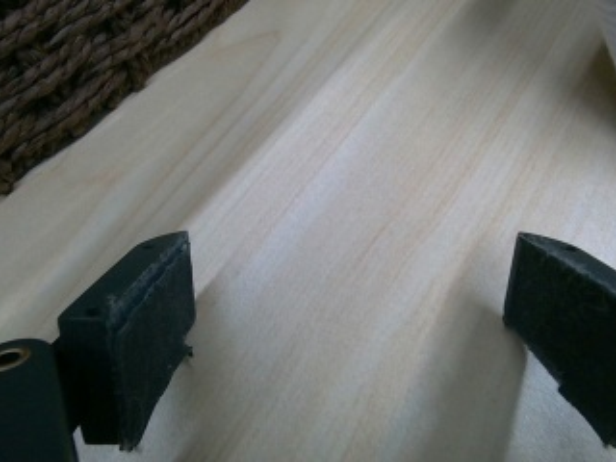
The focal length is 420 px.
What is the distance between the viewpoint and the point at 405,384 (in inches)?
3.80

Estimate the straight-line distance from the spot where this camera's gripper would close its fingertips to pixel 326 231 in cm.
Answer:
1.0

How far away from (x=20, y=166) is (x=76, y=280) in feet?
0.130

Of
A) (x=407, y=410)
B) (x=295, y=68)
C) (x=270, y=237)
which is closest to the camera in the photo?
(x=407, y=410)

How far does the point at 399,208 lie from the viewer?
0.391ft

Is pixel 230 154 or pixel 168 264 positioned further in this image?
pixel 230 154

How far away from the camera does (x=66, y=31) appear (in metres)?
0.112

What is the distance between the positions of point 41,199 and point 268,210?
0.066 meters

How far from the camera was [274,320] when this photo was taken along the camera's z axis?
4.10 inches

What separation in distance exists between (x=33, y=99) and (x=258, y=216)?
67 mm

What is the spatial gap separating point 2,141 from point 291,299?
8.6cm

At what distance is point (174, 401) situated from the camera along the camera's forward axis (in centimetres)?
9.5

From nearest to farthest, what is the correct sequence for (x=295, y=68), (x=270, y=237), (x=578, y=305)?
(x=578, y=305), (x=270, y=237), (x=295, y=68)

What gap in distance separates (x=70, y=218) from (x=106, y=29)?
5.5 cm

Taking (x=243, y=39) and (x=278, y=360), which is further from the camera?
(x=243, y=39)

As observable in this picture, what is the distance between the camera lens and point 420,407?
9.4 cm

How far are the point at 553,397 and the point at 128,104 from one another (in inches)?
5.79

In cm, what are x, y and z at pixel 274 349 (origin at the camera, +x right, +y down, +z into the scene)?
(-0.8, 2.9, 10.1)

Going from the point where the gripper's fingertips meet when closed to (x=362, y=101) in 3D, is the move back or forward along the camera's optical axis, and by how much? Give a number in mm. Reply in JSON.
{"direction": "forward", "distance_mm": 26}

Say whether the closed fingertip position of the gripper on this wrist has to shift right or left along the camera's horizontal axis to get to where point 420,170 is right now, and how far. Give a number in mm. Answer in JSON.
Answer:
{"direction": "right", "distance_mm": 23}

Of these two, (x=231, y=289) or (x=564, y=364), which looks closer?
(x=564, y=364)

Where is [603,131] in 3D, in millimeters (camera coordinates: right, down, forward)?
(95, -32, 132)

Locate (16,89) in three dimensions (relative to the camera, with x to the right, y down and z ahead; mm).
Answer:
(-75, -37, 108)

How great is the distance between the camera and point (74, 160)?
127 mm

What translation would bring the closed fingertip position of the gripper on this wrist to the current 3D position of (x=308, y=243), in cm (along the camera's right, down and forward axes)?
(-1.1, -0.4, 0.1)

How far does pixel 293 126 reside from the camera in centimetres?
13.4

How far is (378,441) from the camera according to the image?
0.091 meters
